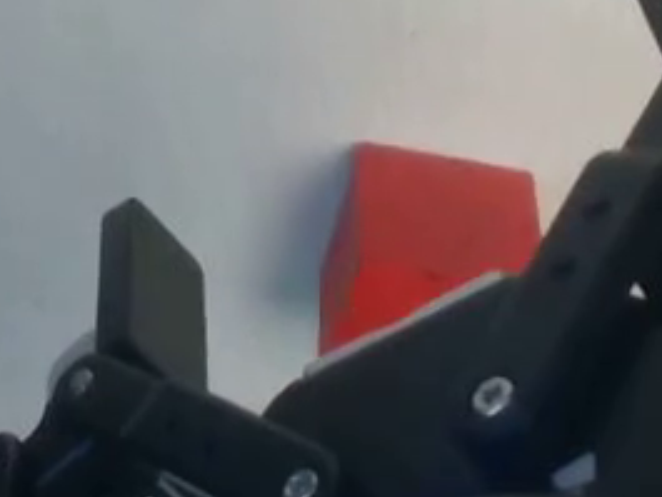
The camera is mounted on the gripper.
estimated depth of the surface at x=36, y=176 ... 42.5 cm
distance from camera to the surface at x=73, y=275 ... 44.8 cm
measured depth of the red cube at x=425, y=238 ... 38.9 cm
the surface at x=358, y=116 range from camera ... 41.1 cm
